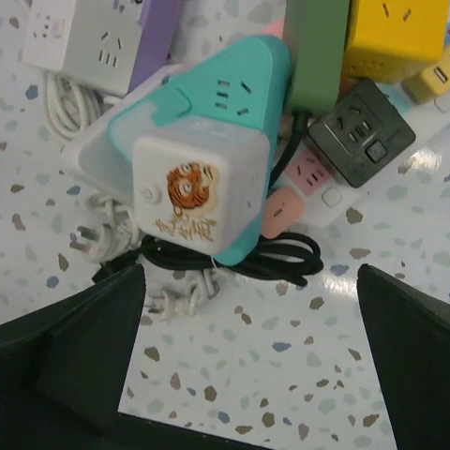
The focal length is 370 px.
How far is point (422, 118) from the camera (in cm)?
31.7
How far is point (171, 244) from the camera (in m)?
0.325
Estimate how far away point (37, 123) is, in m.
0.368
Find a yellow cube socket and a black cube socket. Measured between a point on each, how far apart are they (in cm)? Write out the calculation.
Yellow cube socket: pixel (443, 75), depth: about 26.9 cm
Black cube socket: pixel (364, 133), depth: about 26.6 cm
Gap across the image: about 7.5 cm
Depth gap = 26.9 - 26.6 = 0.3 cm
Straight-line distance = sqrt(gap across the image^2 + depth gap^2) = sqrt(7.5^2 + 0.3^2) = 7.5 cm
